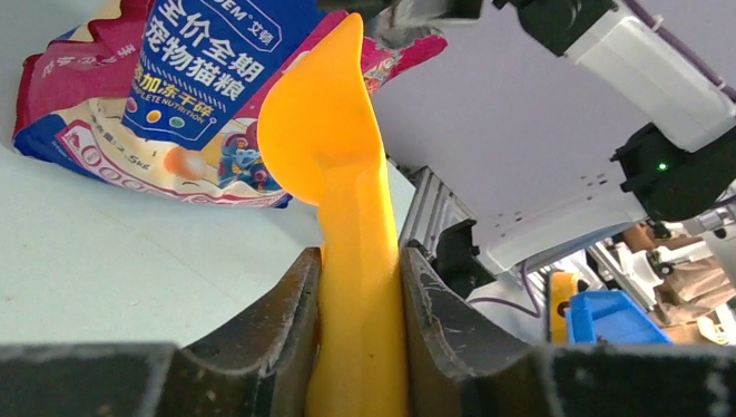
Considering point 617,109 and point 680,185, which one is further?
point 617,109

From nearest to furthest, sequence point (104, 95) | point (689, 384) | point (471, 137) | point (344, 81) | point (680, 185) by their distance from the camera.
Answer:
point (689, 384)
point (344, 81)
point (104, 95)
point (680, 185)
point (471, 137)

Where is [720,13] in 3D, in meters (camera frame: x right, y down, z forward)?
(0.526, -0.290, 0.694)

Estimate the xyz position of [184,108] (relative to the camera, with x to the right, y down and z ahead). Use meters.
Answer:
(-0.144, -0.078, 0.374)

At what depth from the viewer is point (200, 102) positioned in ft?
1.204

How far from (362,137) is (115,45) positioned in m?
0.362

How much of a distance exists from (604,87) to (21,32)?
796mm

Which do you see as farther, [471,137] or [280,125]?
[471,137]

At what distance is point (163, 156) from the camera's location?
40.8 cm

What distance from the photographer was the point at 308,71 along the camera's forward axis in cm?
17.4

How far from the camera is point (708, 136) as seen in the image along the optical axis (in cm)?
43.3

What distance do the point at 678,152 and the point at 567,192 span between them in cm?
12.5

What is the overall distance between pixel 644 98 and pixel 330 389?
425 millimetres

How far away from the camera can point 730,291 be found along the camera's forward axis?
147.1 cm

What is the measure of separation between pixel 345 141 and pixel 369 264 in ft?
0.182

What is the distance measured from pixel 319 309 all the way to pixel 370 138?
0.070 metres

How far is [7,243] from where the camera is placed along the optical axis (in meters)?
0.394

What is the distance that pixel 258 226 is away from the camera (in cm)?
58.7

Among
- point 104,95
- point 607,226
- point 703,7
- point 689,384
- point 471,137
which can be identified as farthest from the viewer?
point 471,137

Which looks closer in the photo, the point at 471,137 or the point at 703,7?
the point at 703,7

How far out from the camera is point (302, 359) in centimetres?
8.7

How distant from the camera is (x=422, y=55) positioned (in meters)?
0.457

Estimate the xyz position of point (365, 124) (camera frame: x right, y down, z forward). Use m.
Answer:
(-0.001, -0.029, 0.163)
